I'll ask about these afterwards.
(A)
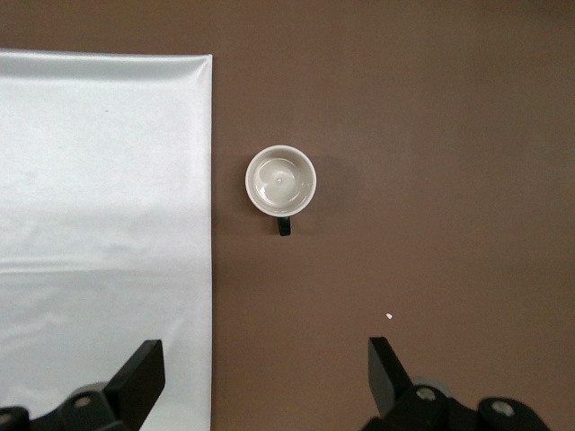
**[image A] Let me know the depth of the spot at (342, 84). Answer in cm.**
Around 53.8 centimetres

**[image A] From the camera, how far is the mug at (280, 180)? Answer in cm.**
Around 54.5 centimetres

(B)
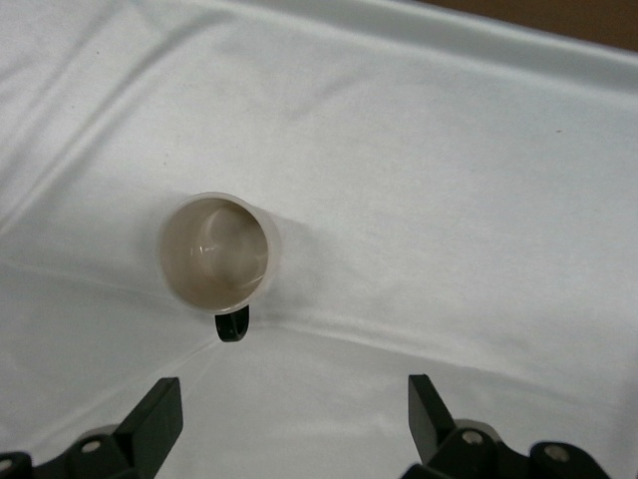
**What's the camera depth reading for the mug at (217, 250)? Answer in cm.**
Around 38.0 centimetres

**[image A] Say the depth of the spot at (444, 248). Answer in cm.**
Around 57.3 centimetres

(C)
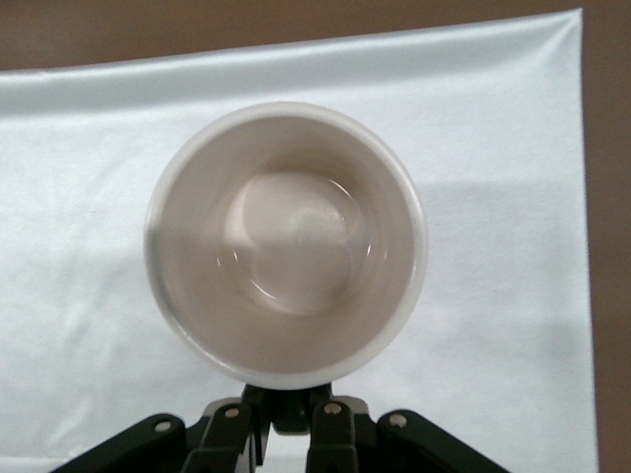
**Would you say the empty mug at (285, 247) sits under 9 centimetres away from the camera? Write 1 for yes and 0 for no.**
0

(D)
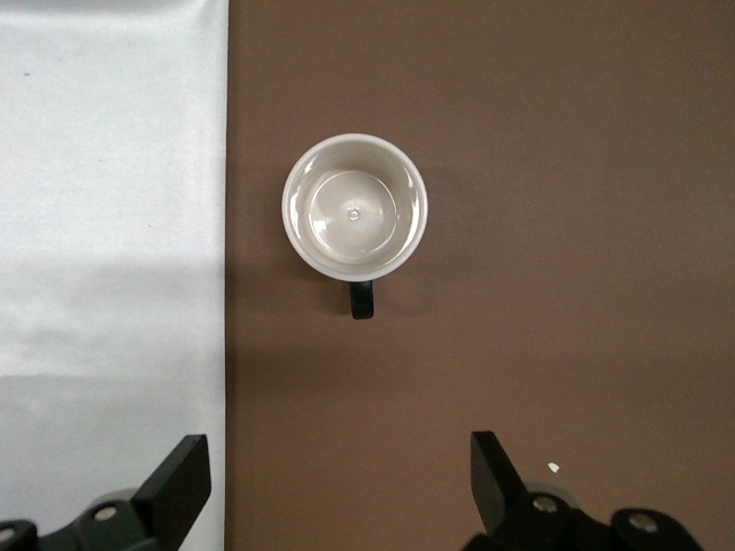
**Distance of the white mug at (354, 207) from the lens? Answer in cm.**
Around 37.1 centimetres

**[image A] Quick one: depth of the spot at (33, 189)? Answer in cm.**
Around 52.3 centimetres

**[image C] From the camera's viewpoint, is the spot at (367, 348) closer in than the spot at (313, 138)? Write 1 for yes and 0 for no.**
1

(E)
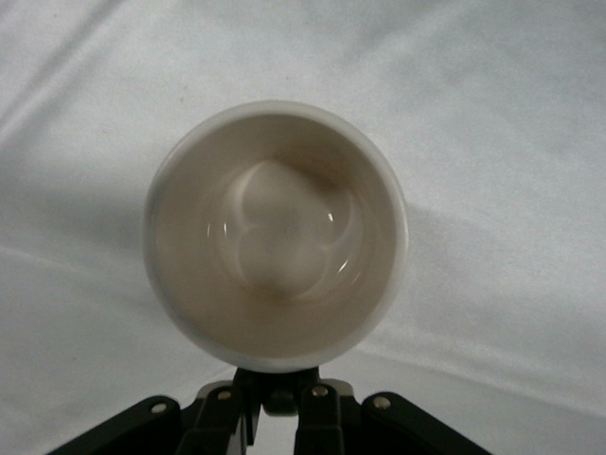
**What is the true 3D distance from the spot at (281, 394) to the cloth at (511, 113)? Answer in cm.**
Around 22.1 centimetres

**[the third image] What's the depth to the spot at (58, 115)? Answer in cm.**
Around 32.6 centimetres

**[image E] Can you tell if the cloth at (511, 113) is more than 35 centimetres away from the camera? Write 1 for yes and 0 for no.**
0

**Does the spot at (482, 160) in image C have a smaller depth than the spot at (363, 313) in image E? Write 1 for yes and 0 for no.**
0

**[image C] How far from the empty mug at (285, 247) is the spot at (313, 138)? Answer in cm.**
Around 6.5 centimetres

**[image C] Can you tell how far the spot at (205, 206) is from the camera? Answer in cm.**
Around 16.7 centimetres

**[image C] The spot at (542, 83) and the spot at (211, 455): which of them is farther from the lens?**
The spot at (542, 83)

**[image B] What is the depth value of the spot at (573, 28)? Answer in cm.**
Around 36.4 centimetres

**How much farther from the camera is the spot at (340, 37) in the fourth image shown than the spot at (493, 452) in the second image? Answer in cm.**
26.2 centimetres

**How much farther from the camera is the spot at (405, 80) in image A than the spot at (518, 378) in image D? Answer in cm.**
15.1 centimetres

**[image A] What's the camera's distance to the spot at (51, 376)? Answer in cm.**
Around 55.4 centimetres

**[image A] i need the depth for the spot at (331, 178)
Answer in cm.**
Around 55.2 centimetres

